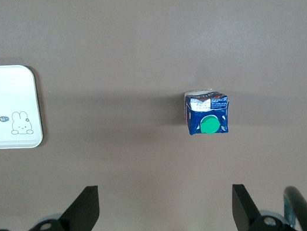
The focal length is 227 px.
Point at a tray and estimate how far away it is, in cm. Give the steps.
Location: (12, 108)
Endpoints: (17, 65), (17, 148)
Size in the image = 148 − 65 = 83 px
Actual size ≈ 22.6 cm
Depth = focal length × actual size ÷ size in the image = 227 × 22.6 ÷ 83 = 61.8 cm
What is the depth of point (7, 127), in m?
0.605
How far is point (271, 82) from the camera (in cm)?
57.6
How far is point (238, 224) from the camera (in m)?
0.131
